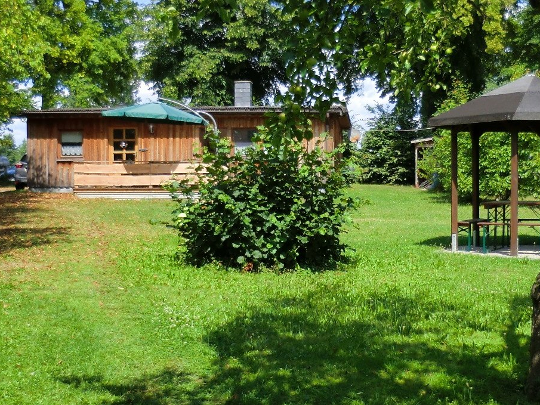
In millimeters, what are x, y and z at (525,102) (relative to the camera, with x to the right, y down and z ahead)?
(3867, -1507, 12405)

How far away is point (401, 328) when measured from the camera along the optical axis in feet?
23.4

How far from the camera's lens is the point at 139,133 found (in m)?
27.3

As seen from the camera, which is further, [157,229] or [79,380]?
[157,229]

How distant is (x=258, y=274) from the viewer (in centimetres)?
1050

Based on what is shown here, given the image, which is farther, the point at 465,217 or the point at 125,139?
the point at 125,139

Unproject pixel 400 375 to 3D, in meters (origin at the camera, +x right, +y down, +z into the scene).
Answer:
(0.90, 1.20, 5.77)

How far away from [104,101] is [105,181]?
16045mm

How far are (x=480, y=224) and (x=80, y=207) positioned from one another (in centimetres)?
1121

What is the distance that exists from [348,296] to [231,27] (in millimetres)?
29519

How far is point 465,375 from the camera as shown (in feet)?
18.7

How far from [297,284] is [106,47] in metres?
26.1

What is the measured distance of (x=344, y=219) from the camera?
429 inches

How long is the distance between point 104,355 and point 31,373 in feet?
2.16

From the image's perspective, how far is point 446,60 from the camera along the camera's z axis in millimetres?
6701

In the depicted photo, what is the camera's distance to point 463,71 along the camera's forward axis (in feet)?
122

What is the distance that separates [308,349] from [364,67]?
7.31 ft

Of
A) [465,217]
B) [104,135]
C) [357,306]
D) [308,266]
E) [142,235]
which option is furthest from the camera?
[104,135]

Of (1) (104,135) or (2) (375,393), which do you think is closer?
(2) (375,393)

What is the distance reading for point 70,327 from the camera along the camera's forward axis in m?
7.50

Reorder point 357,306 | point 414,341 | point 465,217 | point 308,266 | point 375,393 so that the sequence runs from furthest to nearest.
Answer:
point 465,217 > point 308,266 > point 357,306 > point 414,341 > point 375,393

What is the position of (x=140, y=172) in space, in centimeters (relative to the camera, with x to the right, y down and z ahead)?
(-387, -91, 2543)

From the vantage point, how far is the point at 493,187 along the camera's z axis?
2423 centimetres
